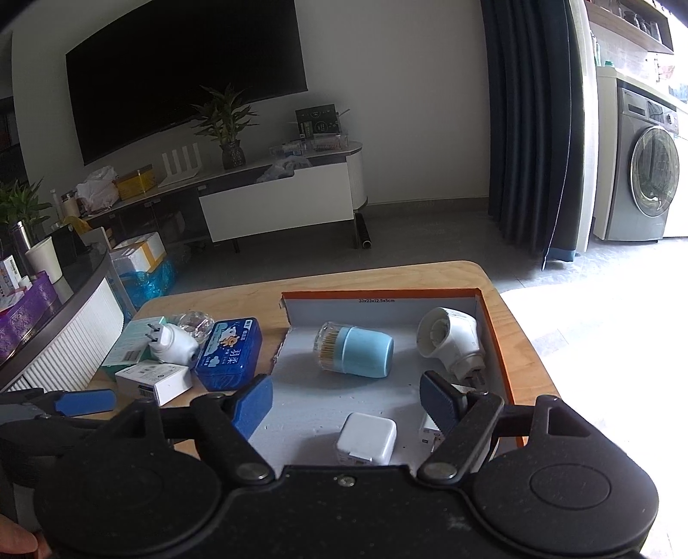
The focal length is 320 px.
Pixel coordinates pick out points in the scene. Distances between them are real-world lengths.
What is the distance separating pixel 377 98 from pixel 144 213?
122.5 centimetres

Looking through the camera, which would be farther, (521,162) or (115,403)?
(521,162)

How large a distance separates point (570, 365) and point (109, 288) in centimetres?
130.6

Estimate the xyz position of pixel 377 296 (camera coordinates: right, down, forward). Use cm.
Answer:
(3.6, -0.6, 35.4)

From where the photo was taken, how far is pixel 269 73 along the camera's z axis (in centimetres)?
117.0

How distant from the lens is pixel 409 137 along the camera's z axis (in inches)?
55.62

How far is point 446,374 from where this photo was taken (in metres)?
0.295

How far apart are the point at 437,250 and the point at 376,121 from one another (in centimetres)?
69.6

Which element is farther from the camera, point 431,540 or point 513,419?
point 513,419

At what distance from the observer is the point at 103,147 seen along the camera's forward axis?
1262mm

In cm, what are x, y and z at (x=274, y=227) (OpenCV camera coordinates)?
(-28.2, -29.2, 122.8)

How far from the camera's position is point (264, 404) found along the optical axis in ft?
0.378

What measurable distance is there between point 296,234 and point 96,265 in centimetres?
113.2

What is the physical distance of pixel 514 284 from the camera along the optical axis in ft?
3.491

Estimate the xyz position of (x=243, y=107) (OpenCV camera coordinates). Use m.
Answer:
(-0.479, -0.915, 1.258)

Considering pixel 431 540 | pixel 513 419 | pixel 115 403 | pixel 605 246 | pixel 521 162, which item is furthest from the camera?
pixel 605 246

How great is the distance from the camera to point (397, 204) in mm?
1624

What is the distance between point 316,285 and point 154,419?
0.402 metres

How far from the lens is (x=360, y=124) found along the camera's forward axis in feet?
4.535

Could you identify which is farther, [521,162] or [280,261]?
[280,261]

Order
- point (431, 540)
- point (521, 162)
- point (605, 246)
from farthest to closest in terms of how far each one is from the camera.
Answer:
1. point (605, 246)
2. point (521, 162)
3. point (431, 540)

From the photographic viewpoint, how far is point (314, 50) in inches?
45.42

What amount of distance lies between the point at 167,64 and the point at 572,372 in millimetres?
2047
